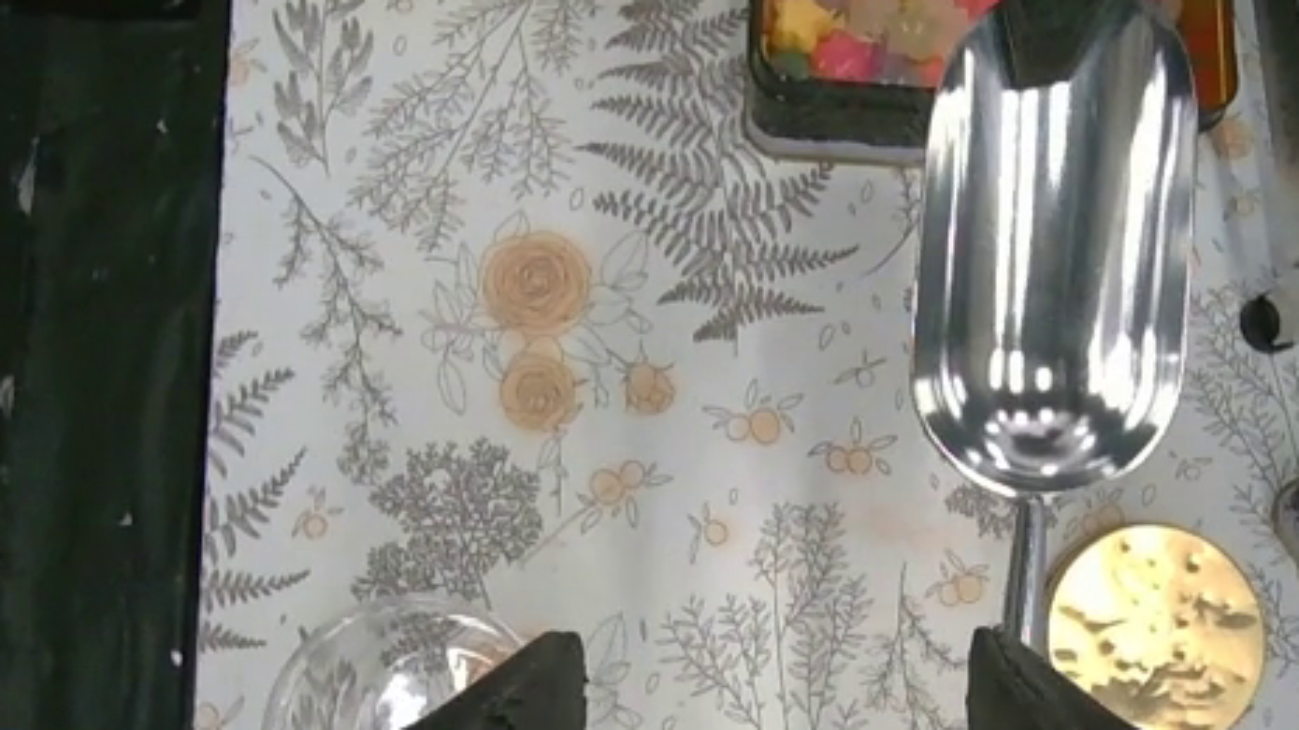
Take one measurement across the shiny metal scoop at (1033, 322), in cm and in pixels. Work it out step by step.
Actual span ≈ 5.6 cm
Endpoints: (917, 315), (1183, 331)
Span in pixels = √((1183 − 917)² + (331 − 315)²) = 266 px
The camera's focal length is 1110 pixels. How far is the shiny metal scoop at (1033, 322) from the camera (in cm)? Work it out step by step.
Distance from the camera = focal length × actual span / span in pixels = 1110 × 5.6 / 266 = 23.4 cm
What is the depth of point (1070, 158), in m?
0.236
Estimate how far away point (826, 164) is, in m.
0.419
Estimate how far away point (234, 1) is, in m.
0.409
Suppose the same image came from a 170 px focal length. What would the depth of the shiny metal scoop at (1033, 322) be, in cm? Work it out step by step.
Distance from the camera = focal length × actual span / span in pixels = 170 × 5.6 / 266 = 3.6 cm
